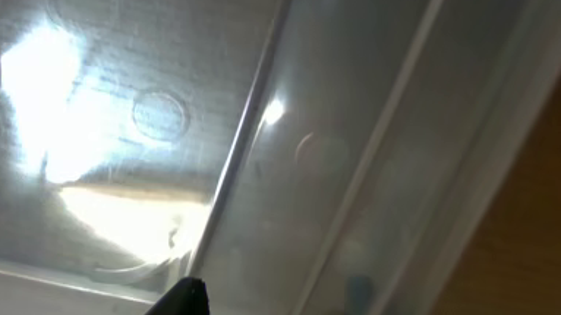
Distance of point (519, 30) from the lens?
approx. 13.4 cm
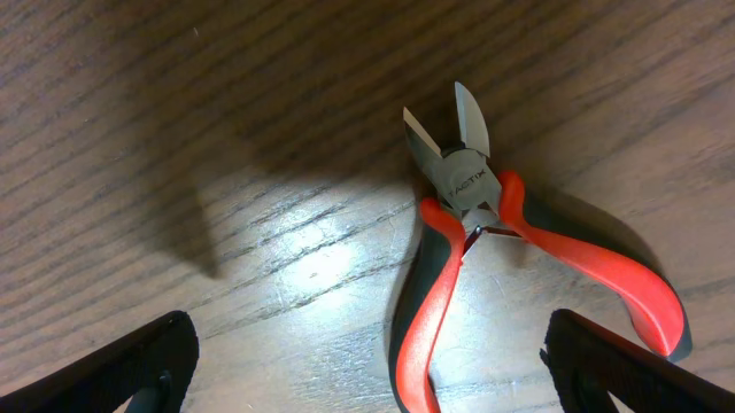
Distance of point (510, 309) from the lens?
approx. 11.5 cm
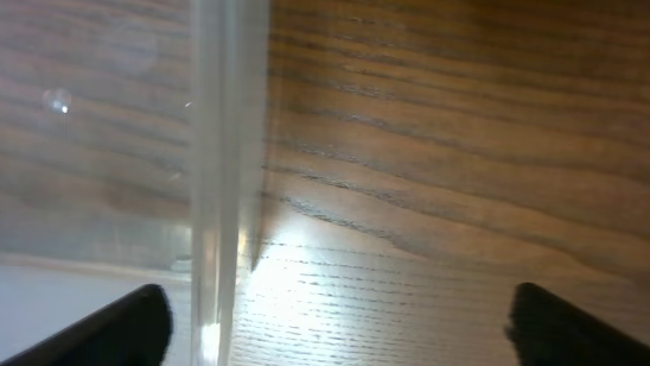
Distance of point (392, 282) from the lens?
approx. 18.8 cm
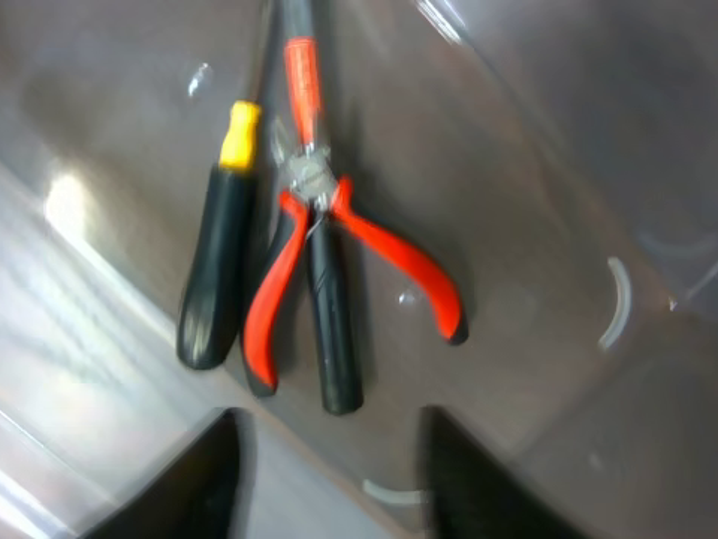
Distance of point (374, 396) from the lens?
approx. 21.1 cm
